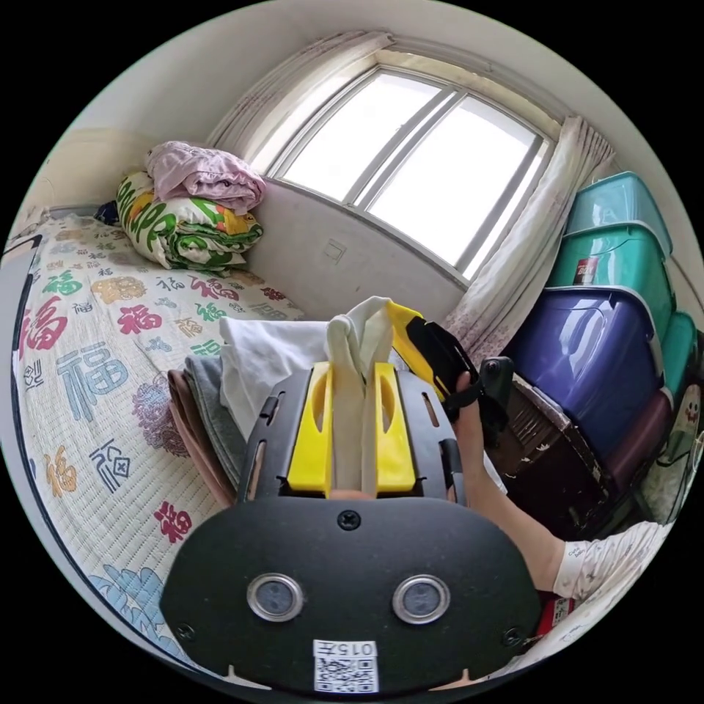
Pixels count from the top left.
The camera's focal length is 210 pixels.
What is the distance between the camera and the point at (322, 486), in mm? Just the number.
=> 60
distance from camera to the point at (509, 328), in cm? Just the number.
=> 66.8
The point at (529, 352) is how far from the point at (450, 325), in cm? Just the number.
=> 33.2
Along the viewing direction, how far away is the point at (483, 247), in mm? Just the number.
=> 998
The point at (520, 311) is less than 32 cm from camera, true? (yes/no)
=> no
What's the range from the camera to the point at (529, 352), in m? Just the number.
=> 0.595
